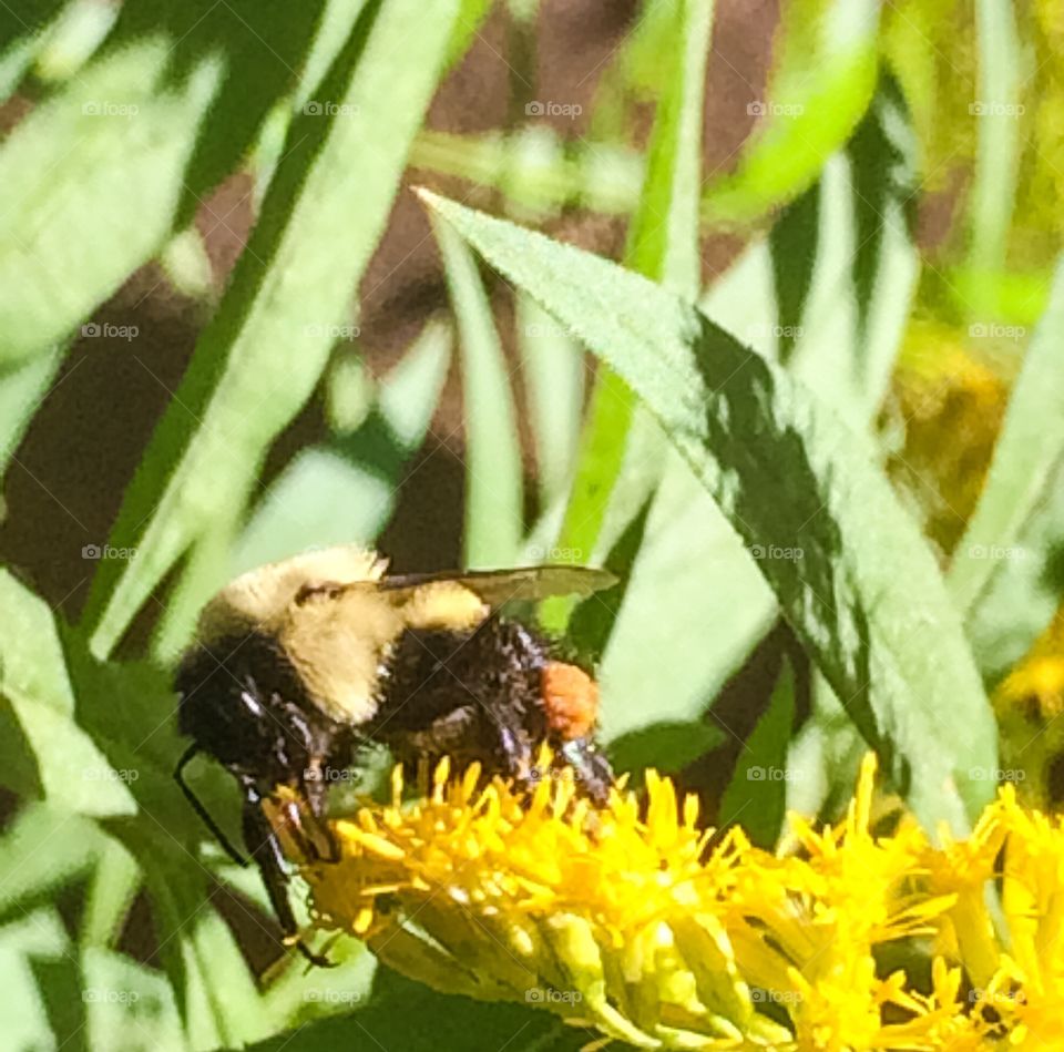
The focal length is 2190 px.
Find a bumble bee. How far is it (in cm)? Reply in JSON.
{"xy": [375, 685], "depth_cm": 7.6}
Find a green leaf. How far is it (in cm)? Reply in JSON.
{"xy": [787, 512], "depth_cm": 7.9}
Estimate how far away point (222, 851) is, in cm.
8.5
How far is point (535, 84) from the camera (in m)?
0.10
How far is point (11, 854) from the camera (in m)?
0.09
